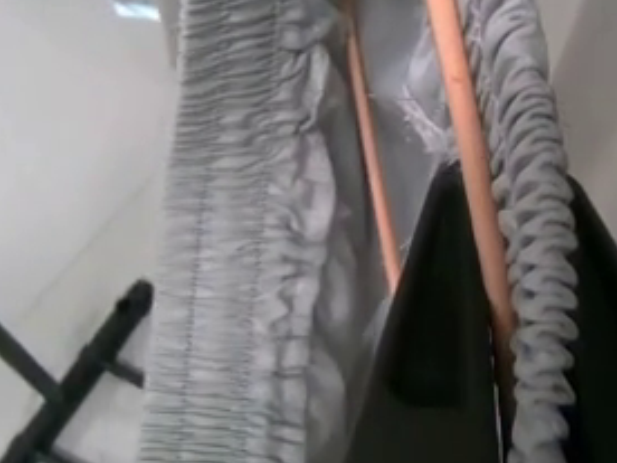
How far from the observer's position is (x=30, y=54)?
1.42 metres

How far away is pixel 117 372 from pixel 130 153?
0.39 meters

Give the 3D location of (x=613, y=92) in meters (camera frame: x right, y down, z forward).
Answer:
(0.423, -0.193, 0.948)

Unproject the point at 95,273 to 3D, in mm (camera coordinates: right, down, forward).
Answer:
(-331, 66, 1229)

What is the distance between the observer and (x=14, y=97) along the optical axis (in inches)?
54.31

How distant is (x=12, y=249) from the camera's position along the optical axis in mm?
1247

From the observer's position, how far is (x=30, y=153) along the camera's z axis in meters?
1.33

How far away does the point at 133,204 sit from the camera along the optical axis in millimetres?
1287

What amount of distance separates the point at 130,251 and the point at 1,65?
17.88 inches

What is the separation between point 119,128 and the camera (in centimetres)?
135.5

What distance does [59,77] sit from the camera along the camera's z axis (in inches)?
55.22

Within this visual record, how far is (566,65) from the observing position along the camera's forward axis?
947mm

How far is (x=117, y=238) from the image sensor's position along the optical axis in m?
1.26

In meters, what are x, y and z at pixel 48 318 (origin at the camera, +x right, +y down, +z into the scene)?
(-0.388, 0.132, 1.194)
